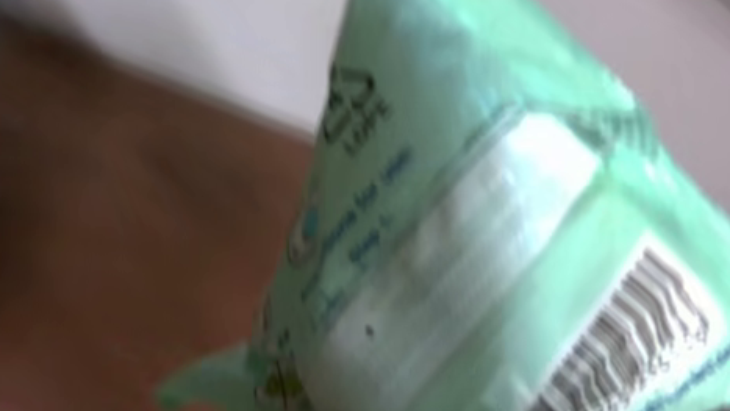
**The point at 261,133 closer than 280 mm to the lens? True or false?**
False

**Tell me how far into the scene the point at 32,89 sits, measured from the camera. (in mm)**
Approximately 498 mm.

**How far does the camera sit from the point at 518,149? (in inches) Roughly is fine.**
Maybe 3 in.

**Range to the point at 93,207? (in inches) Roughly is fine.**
19 in from the camera.

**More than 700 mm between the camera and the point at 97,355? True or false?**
False

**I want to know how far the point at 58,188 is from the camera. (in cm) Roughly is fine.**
Roughly 47 cm from the viewpoint.

